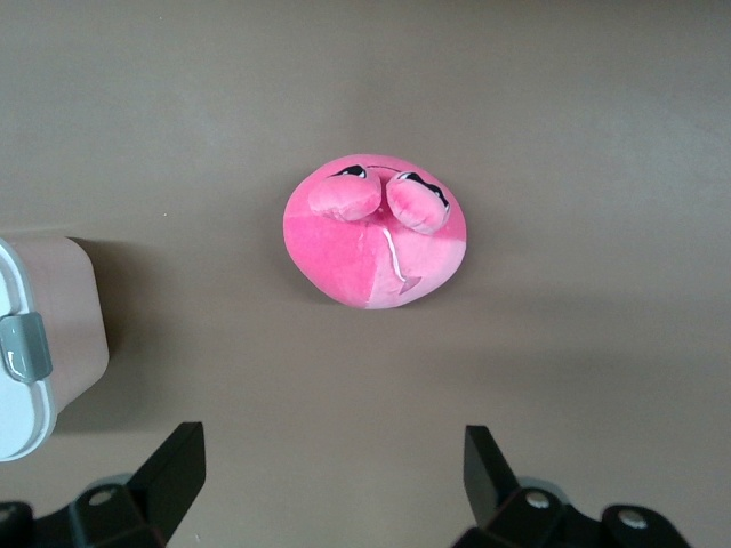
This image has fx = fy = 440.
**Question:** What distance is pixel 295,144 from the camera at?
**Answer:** I'd estimate 50.9 centimeters.

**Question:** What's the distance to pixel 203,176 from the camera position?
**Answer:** Close to 52.0 centimeters.

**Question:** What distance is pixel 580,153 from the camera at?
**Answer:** Depth: 49.6 centimeters.

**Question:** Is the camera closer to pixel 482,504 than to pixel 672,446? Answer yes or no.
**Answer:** yes

